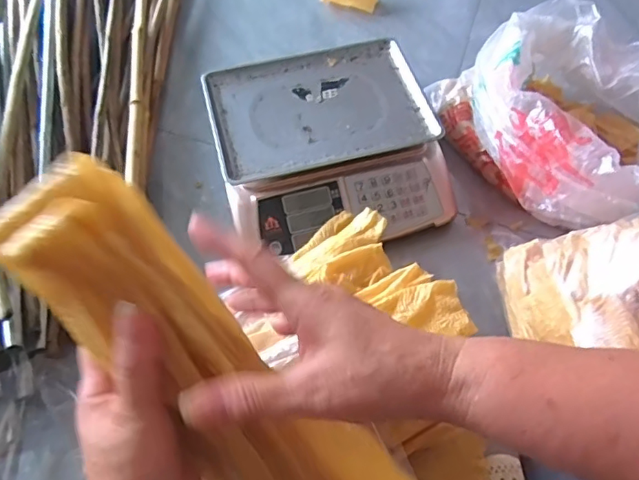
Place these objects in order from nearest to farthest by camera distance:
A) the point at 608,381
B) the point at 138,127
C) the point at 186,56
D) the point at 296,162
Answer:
the point at 608,381, the point at 296,162, the point at 138,127, the point at 186,56

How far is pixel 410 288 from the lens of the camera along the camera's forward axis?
58.6 centimetres

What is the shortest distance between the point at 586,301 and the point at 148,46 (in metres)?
0.858

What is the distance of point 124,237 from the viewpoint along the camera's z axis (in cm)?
25.8

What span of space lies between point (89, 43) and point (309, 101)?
42.6 centimetres

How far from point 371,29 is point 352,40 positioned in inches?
1.93

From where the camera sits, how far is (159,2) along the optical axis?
1.065m

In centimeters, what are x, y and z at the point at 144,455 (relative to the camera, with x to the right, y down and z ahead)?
(-8.8, 10.9, 26.6)

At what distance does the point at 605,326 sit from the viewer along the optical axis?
567mm

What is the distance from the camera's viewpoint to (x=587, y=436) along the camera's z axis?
22.5 centimetres

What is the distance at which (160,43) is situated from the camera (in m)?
1.021

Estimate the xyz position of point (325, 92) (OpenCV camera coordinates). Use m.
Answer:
(0.010, -0.243, 0.867)

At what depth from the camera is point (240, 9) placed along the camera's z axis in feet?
3.629

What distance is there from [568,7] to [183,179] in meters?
0.715

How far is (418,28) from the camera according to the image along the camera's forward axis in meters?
1.061

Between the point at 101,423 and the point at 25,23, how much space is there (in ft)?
3.020

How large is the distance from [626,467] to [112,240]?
0.252 m

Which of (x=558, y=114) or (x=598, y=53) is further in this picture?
(x=598, y=53)

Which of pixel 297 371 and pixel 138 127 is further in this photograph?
pixel 138 127

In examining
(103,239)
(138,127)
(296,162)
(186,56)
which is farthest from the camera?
(186,56)

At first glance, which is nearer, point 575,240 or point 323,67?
point 575,240

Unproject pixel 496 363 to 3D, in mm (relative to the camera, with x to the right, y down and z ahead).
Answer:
(84, 58, 248)

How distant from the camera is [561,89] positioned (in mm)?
964
